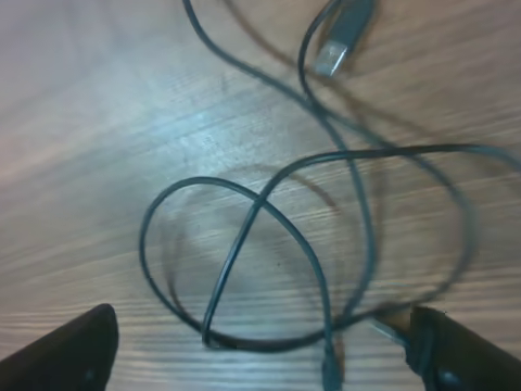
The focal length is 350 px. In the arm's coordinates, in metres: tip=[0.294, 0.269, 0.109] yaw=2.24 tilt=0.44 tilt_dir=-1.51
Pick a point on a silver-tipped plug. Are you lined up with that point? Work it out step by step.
Silver-tipped plug: pixel (342, 39)
Going straight down, the gripper lands at: (343, 221)
Gap right in the picture ≈ -0.004 m
Gap up in the picture ≈ 0.098 m
Picture right, in the arm's axes = (cos(yaw), sin(yaw)) = (cos(2.24), sin(2.24)) = (-0.620, 0.784)
Picture up, in the arm's axes = (-sin(yaw), cos(yaw)) = (-0.784, -0.620)
Move = gap right × picture right + gap up × picture up = -0.004 × (-0.620, 0.784) + 0.098 × (-0.784, -0.620) = (-0.074, -0.064) m
Goal = tip + move = (0.294, 0.269) + (-0.074, -0.064) = (0.220, 0.205) m
Length of the move = √((-0.074)² + (-0.064)²) = 0.098 m
Lined up (within 0.02 m)? 0.098 ≥ 0.02, so no
